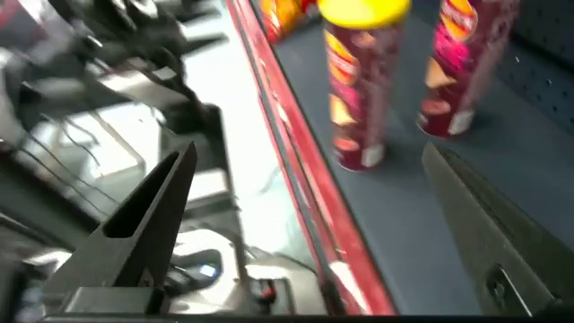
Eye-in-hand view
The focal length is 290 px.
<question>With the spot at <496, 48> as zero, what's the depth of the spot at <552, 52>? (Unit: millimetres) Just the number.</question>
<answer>84</answer>
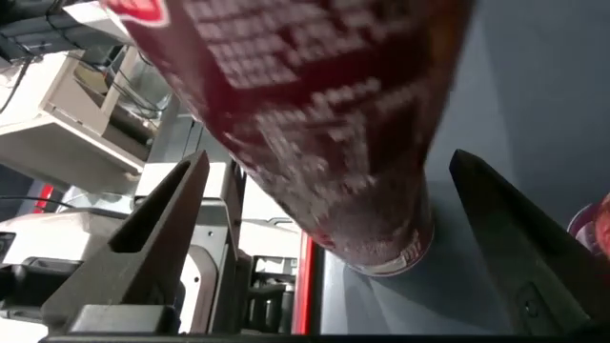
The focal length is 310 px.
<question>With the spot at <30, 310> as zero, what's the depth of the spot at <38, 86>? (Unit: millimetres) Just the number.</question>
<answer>605</answer>
